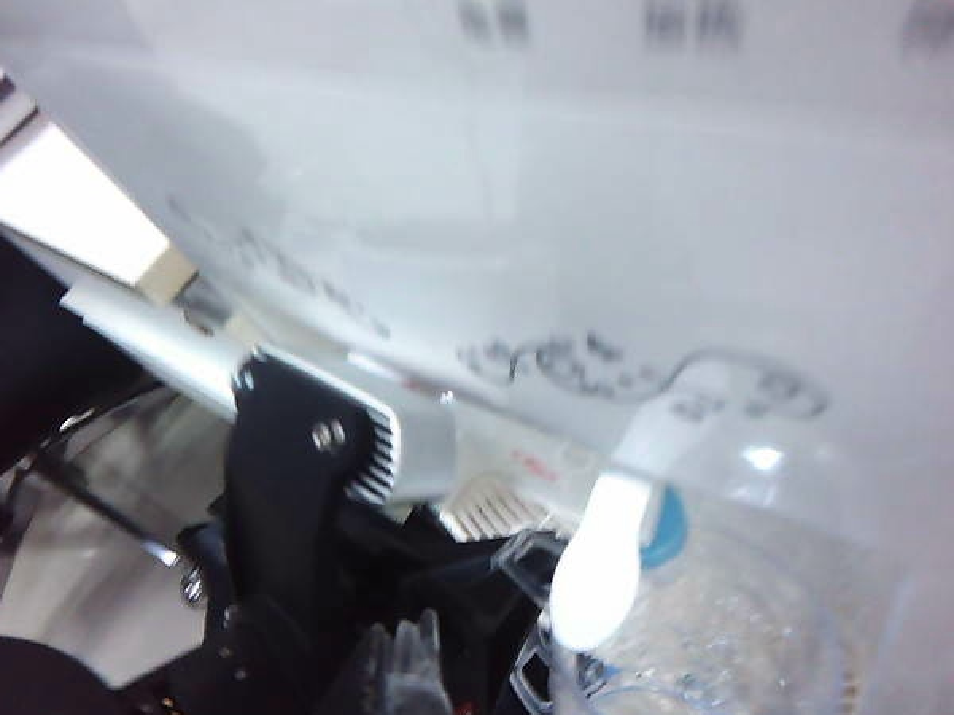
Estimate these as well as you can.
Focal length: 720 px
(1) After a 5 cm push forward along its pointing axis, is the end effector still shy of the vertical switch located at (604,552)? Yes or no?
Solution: Yes
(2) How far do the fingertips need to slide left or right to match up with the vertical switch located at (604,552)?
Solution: 4.4 cm to the right
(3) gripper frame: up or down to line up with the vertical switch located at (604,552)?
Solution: Down
